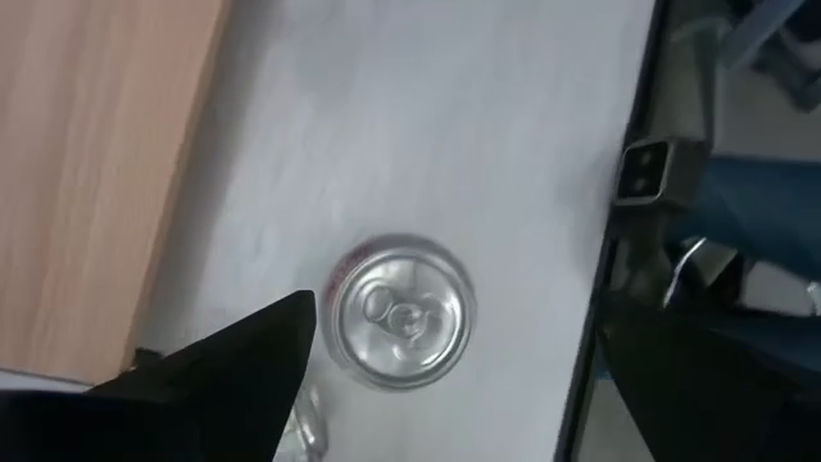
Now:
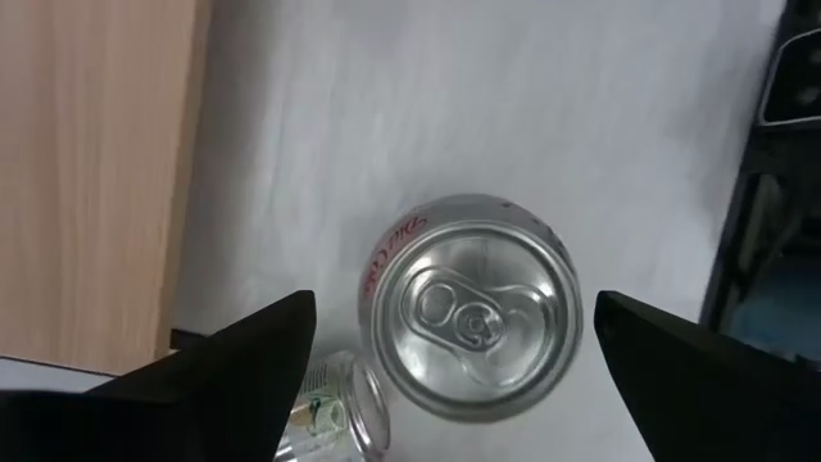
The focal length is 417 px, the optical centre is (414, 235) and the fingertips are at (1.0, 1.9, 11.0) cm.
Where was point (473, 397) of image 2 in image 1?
[400, 372]
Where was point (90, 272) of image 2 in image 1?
[72, 287]
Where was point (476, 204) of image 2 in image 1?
[411, 238]
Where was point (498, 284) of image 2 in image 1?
[420, 293]
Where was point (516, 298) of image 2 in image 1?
[431, 303]
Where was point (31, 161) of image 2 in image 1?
[32, 182]
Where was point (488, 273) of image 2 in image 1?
[415, 285]
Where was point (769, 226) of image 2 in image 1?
[624, 275]
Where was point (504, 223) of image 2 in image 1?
[427, 252]
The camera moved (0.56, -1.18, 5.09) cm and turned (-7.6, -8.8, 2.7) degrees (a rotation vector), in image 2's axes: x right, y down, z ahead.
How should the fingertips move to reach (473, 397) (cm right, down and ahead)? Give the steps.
Match in image 1: (400, 372)
Lens distortion: small
Corrected for the turn = (400, 372) rotated by (7.6, 8.8, -2.7) degrees = (469, 313)
Shift in y = 313 − 397 = -84 px
Pixels from centre = 313 − 235 = 78 px
Depth = (focal length × move down − pixels from centre × move ahead) / shift = (417 × (-1.18) − 78 × 5.09) / (-84) = (-492.06 − 397.02) / (-84) = -889.08 / (-84) = 10.6 cm
Right of the camera = (x − centre x) × depth / focal length = (473 − 414) × 10.6 / 417 = 1.5 cm
Down from the camera = (y − centre y) × depth / focal length = (397 − 235) × 10.6 / 417 = 4.1 cm
From the fingertips = (right, down, depth) − fingertips = (1.5, 4.1, 10.6) − (1.0, 1.9, 11.0) = (0.5, 2.2, -0.4) cm
Between the fingers? no
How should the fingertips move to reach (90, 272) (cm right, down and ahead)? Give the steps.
Match in image 1: (72, 287)
Lens distortion: small
Corrected for the turn = (72, 287) rotated by (7.6, 8.8, -2.7) degrees = (171, 242)
Shift in x = 171 − 90 = 81 px
Pixels from centre = 171 − 414 = -243 px
Depth = (focal length × move right − pixels from centre × move ahead) / shift = (417 × 0.56 − (-243) × 5.09) / 81 = (233.52 − (-1236.87)) / 81 = 1470.39 / 81 = 18.2 cm
Right of the camera ≈ -14.4 cm
Down from the camera ≈ 1.6 cm
From the fingertips = (right, down, depth) − fingertips = (-14.4, 1.6, 18.2) − (1.0, 1.9, 11.0) = (-15.4, -0.3, 7.2) cm
Between the fingers? no
